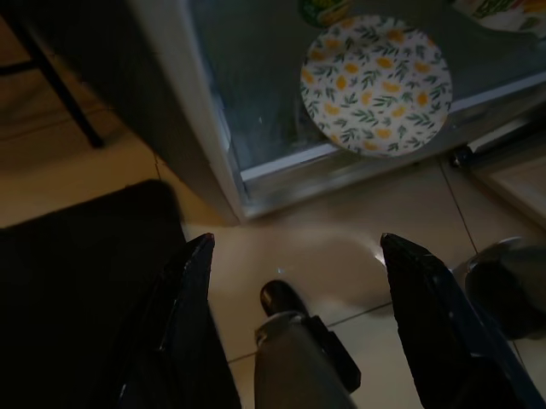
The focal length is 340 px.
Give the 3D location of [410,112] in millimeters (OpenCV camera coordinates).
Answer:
(129, -90, 328)

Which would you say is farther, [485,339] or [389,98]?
[389,98]

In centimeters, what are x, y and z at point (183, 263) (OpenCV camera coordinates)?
(-2.3, 1.4, 8.4)

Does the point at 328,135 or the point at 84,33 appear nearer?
the point at 84,33

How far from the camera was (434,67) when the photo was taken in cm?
33.0

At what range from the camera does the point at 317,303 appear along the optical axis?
615mm

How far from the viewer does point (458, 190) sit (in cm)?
62.9

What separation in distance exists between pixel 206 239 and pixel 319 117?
0.817 feet

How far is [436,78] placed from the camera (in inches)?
12.99

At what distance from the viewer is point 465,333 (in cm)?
6.5

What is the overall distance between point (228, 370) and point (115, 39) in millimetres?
610

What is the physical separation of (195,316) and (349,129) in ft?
0.896

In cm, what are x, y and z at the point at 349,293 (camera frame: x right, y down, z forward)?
(13.2, 15.7, 61.9)

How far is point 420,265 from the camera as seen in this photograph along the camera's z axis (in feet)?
0.267

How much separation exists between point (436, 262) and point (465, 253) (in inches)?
23.57

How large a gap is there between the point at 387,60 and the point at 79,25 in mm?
330

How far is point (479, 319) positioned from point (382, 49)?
1.075 feet

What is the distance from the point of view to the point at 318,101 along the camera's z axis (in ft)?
1.066

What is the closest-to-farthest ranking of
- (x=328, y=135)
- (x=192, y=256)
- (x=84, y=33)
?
1. (x=84, y=33)
2. (x=192, y=256)
3. (x=328, y=135)

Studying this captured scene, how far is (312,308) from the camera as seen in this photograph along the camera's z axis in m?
0.612

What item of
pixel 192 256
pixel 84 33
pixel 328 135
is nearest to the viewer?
pixel 84 33

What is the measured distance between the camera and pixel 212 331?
591 millimetres

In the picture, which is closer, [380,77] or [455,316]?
[455,316]
